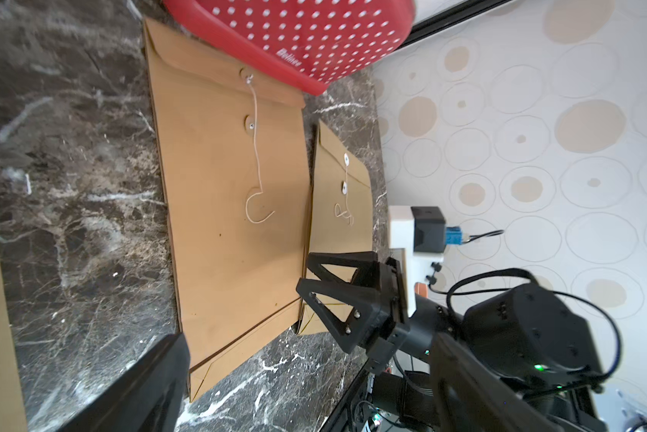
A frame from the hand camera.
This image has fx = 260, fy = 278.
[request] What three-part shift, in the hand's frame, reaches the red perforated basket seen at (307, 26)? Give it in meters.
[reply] The move is 0.002 metres to the right, 0.121 metres up and 0.267 metres forward.
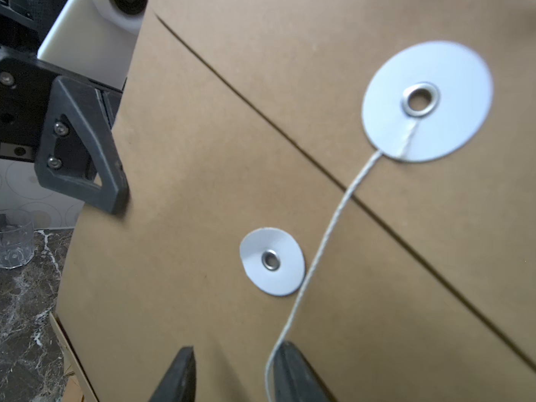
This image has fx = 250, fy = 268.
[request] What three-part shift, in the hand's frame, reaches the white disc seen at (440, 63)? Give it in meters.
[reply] The move is 0.048 metres to the right, 0.090 metres up and 0.007 metres forward.
